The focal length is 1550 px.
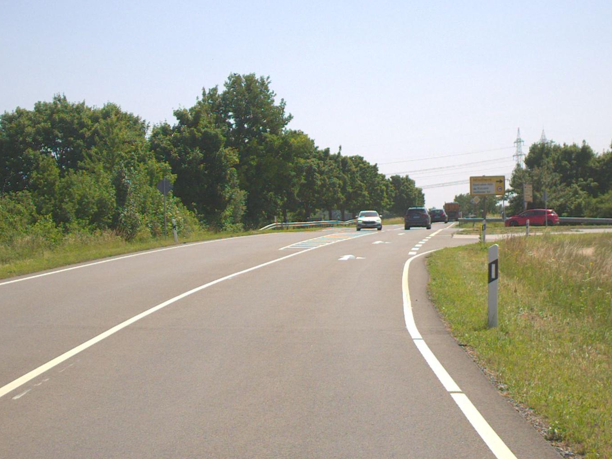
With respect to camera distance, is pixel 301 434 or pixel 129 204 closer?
pixel 301 434

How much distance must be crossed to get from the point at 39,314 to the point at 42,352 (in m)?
5.43

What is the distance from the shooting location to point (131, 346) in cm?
1682

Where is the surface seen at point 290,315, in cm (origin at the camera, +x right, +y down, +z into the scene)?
(-22, 121, 2184)

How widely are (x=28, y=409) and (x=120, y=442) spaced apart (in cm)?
182

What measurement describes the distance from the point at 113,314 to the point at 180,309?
1.78 m

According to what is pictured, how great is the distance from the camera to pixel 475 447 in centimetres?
993

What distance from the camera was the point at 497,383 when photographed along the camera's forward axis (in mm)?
13476

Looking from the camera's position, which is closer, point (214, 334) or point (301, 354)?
point (301, 354)

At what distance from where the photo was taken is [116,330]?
62.5 feet

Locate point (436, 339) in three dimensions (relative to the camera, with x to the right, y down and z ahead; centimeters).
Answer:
(151, 126, 1797)

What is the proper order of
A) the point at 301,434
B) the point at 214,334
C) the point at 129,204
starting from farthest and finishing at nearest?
the point at 129,204 → the point at 214,334 → the point at 301,434

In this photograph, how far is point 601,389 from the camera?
13.3 metres

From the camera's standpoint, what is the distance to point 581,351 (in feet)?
53.7

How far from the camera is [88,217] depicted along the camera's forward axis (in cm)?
6506

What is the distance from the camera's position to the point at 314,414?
37.6 ft

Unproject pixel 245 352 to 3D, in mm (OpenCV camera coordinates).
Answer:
(-637, 1283, 16281)

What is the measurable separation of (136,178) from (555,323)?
2053 inches

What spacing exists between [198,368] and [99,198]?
5224 cm

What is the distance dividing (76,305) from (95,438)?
13644 mm

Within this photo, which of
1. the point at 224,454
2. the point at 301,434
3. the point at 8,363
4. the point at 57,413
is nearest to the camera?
the point at 224,454

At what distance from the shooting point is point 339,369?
48.4ft

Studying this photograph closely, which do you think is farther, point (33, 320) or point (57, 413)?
point (33, 320)
